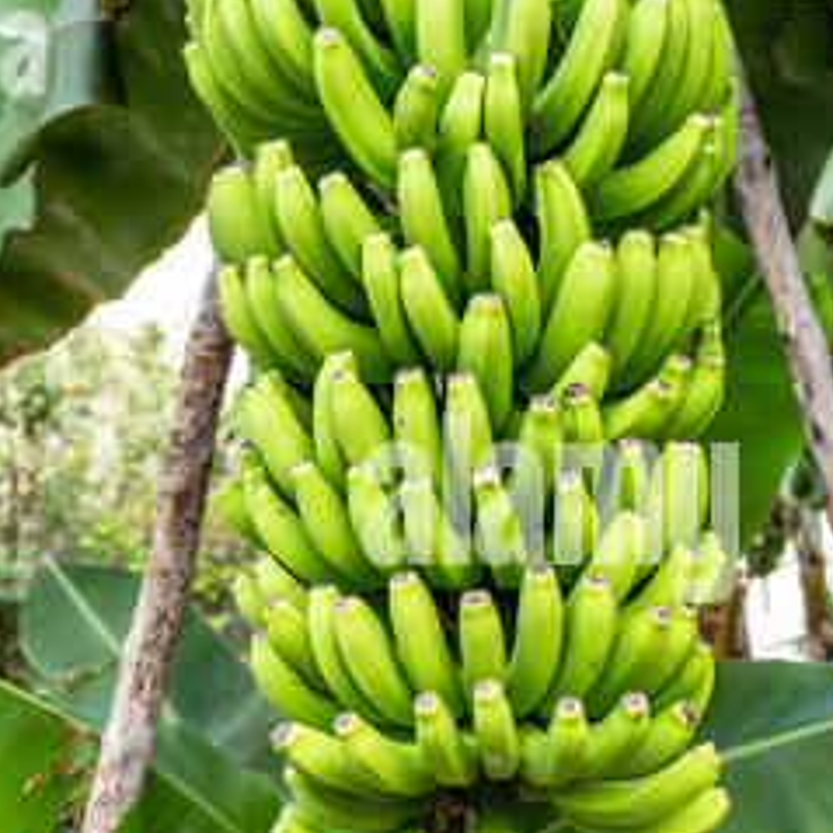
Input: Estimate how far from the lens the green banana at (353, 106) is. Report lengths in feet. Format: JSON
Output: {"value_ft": 4.0}
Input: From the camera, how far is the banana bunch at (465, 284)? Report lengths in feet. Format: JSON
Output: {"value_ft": 4.1}
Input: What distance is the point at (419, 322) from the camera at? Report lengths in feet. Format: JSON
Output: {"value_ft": 4.0}
